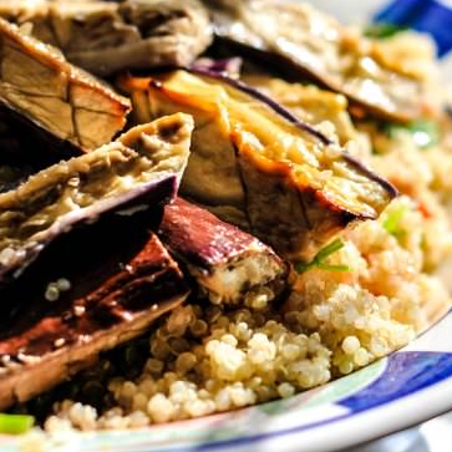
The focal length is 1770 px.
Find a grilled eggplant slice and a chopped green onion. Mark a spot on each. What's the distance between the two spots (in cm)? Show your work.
Grilled eggplant slice: at (262, 163), depth ~ 41.0 cm
Chopped green onion: at (321, 258), depth ~ 42.0 cm
Offset in the image plane ~ 2.6 cm
Depth offset = 42.0 - 41.0 = 1.0 cm
Straight-line distance = sqrt(offset in the image plane**2 + depth offset**2) = sqrt(2.6**2 + 1.0**2) = 2.8 cm
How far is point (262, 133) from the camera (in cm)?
42.3
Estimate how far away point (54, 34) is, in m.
0.443
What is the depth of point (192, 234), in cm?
39.2
